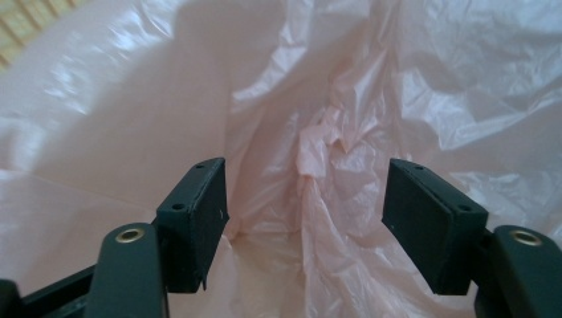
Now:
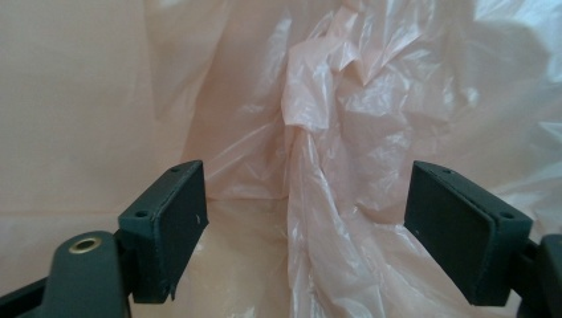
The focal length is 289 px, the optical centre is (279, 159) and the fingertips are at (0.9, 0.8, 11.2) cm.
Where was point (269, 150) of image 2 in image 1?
[286, 198]
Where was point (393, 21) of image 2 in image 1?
[360, 115]
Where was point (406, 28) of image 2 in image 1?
[369, 119]
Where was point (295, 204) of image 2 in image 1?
[306, 223]
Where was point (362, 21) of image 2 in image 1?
[343, 114]
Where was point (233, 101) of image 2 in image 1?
[262, 164]
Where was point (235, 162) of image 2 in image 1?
[261, 205]
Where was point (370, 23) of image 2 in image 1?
[347, 115]
